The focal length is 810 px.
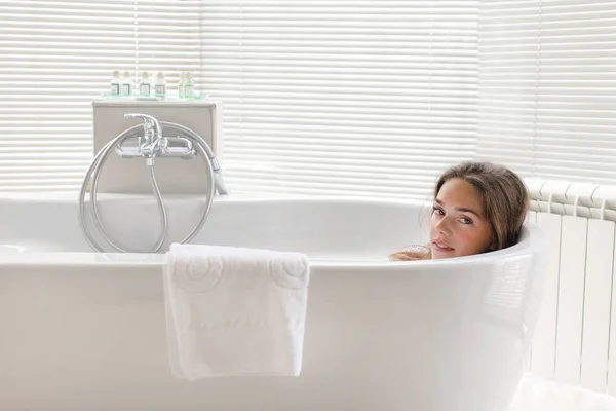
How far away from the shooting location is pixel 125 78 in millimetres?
2928

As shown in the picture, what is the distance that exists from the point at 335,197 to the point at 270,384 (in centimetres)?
106

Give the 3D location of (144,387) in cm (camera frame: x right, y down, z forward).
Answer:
(-38, 42, 187)

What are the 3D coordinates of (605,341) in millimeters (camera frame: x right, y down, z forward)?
(945, 432, 2568)

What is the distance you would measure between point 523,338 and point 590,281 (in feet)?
2.32

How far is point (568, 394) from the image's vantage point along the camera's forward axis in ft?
8.31

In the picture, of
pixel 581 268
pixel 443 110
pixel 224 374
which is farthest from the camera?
pixel 443 110

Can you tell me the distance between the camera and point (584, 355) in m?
2.62

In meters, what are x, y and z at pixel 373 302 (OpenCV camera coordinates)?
(0.15, 0.22, 1.80)

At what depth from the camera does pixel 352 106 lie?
131 inches

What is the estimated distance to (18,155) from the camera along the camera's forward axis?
3393 millimetres

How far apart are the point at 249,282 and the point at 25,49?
2.09m

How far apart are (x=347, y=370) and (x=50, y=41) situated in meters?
2.17

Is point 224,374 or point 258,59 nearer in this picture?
point 224,374

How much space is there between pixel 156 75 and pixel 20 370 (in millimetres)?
1523

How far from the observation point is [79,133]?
3.43 m

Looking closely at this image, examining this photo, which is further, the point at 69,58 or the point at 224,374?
the point at 69,58

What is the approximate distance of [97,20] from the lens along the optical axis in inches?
134

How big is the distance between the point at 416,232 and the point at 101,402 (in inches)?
48.7

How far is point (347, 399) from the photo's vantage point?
6.23ft

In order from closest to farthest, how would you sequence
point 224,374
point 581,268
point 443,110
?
point 224,374
point 581,268
point 443,110

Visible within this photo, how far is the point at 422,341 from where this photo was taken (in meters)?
1.84

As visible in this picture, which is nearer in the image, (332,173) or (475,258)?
(475,258)
